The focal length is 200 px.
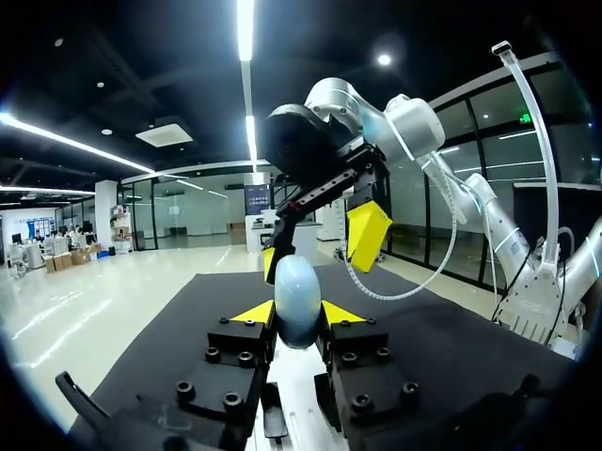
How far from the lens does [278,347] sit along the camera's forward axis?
0.909 feet

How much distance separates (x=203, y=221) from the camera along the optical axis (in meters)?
4.681

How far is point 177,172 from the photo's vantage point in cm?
438.6

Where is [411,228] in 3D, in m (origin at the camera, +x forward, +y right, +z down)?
(3.012, 1.822, -0.001)

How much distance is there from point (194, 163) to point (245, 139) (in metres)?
1.859

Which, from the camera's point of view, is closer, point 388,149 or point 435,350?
point 435,350

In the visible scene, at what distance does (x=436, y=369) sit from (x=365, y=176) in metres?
0.267

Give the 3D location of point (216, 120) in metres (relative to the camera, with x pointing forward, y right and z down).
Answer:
(2.846, -1.518, -1.888)

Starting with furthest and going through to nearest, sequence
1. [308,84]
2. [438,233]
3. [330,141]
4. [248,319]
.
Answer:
1. [438,233]
2. [308,84]
3. [330,141]
4. [248,319]

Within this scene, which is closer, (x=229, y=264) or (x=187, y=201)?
(x=229, y=264)

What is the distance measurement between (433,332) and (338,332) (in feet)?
1.016

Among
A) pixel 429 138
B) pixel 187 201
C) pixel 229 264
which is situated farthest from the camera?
pixel 187 201

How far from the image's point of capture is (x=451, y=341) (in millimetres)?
216

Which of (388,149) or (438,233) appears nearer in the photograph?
(388,149)

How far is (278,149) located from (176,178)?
18.660ft

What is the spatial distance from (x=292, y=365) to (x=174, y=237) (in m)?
5.467

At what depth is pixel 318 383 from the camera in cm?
16.0

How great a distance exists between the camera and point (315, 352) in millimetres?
259

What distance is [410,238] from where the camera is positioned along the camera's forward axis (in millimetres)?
3050

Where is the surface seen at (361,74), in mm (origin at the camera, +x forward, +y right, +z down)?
(1932, 756, -2021)

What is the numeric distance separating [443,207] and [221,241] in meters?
4.775

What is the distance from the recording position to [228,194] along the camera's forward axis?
4827 millimetres

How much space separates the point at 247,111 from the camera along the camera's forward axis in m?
2.486
